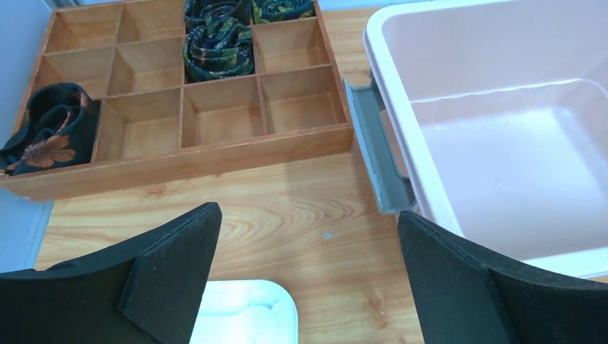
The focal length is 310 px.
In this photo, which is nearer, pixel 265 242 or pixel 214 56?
pixel 265 242

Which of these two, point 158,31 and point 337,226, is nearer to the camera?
point 337,226

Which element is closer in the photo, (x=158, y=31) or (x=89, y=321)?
(x=89, y=321)

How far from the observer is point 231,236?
1.009 feet

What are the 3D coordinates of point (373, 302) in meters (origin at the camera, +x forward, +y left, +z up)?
(0.276, -0.057, -0.113)

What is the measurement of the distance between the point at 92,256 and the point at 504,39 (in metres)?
0.335

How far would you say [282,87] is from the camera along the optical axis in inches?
14.28

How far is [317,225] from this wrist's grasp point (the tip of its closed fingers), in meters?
0.165

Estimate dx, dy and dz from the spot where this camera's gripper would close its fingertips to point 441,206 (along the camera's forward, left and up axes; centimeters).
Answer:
(1.3, -7.0, 0.2)

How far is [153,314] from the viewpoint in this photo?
0.292 ft

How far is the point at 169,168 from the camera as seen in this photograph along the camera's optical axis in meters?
0.314

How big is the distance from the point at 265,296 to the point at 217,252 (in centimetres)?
6.6

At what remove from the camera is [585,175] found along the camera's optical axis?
1.070ft

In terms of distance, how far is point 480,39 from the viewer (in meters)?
0.270

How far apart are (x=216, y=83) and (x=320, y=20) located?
6.14 inches

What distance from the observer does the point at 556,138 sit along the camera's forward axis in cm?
34.9

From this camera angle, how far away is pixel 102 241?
0.308m

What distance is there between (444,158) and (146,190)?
0.326 meters

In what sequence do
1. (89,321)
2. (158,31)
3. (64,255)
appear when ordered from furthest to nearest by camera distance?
(158,31), (64,255), (89,321)

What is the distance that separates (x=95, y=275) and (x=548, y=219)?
370mm

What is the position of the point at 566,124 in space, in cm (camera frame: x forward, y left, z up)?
(35.6, -29.9, 5.9)

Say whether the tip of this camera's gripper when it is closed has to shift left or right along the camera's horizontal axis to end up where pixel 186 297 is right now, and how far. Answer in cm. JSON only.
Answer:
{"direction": "left", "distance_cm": 4.4}

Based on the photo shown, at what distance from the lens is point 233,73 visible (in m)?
0.349

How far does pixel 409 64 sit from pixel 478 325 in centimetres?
25.0

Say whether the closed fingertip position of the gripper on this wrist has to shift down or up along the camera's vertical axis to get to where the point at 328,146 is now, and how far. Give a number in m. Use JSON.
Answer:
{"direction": "up", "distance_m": 0.049}

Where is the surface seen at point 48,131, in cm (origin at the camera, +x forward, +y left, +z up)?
(29.7, 25.3, 4.3)

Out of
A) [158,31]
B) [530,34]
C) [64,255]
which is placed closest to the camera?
[530,34]
